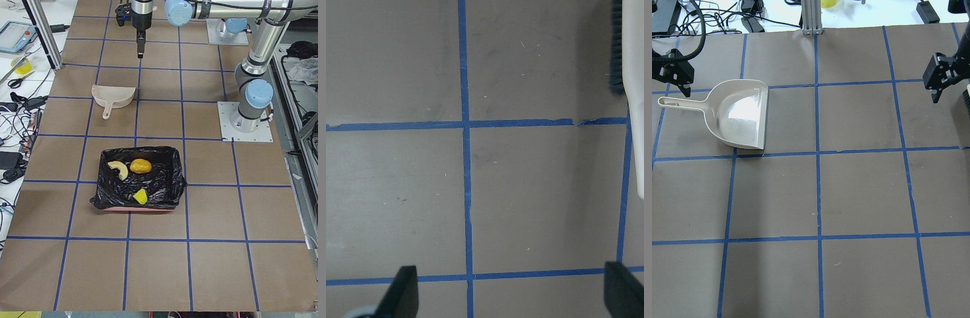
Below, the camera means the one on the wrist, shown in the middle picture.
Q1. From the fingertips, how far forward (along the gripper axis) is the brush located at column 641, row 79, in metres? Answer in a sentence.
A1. The approach-axis offset between the TCP and the brush located at column 641, row 79 is 0.231 m.

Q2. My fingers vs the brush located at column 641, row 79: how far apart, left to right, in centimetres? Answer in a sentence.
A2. Centering the tool tip on the brush located at column 641, row 79 calls for a sideways translation of 17.5 cm right.

